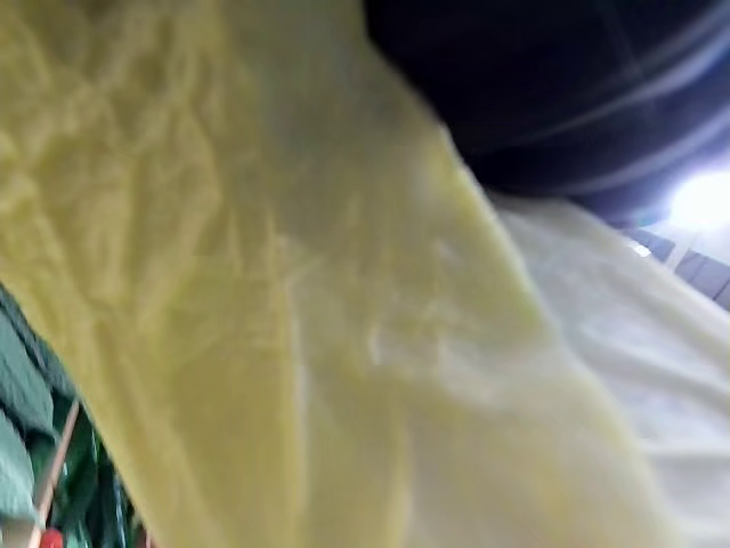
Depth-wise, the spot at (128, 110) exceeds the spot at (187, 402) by 6 cm.
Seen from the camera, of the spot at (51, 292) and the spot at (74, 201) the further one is the spot at (51, 292).
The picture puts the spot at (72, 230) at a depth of 18 cm.
